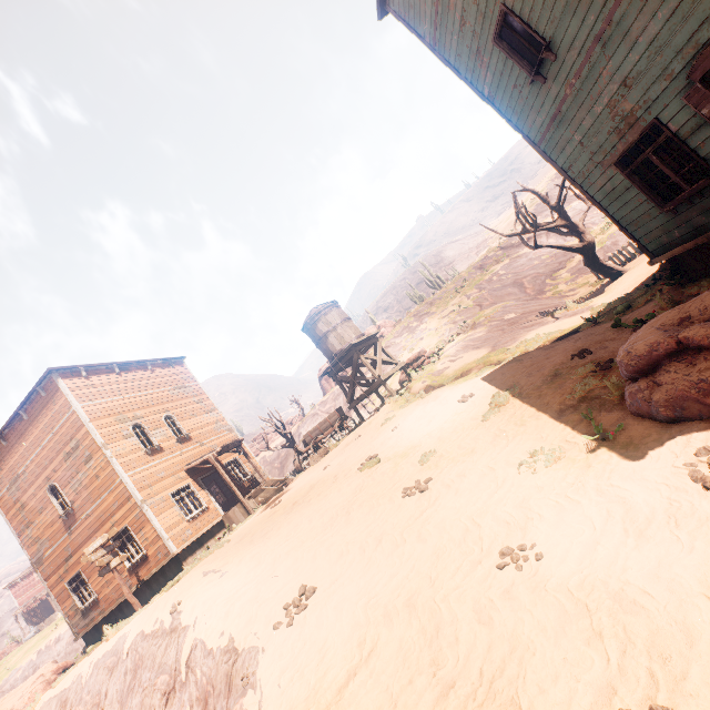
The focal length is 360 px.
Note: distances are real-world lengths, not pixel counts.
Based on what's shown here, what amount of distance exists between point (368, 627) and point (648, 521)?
3.55 m

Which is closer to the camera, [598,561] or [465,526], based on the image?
[598,561]

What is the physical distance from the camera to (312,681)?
4469 mm

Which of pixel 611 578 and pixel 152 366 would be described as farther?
pixel 152 366

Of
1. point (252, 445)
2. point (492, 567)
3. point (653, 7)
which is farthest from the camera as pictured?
point (252, 445)

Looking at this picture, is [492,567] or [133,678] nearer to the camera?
[492,567]

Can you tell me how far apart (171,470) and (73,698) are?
30.2 ft

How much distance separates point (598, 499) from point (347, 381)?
14.5 metres

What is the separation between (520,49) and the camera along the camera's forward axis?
25.6ft

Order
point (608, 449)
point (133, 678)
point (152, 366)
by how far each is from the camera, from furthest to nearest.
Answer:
point (152, 366) → point (133, 678) → point (608, 449)

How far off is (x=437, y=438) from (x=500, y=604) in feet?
19.3

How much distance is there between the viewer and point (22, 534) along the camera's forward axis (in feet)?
58.5

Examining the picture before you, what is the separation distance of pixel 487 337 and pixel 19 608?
58.7 m

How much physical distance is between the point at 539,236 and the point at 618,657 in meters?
35.2

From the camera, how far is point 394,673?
3.86 m

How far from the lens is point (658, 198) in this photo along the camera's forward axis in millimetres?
7492

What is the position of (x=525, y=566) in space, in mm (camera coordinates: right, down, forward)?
(1932, 2398, 4027)

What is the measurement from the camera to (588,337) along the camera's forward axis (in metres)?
10.0

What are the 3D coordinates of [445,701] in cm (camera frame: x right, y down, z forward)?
(82, 316, 324)

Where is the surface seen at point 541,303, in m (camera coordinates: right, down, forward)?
(11.27, -3.11, 21.41)

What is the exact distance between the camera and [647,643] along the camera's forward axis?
2.65m

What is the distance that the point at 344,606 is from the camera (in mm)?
5402

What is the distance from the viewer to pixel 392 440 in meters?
12.3
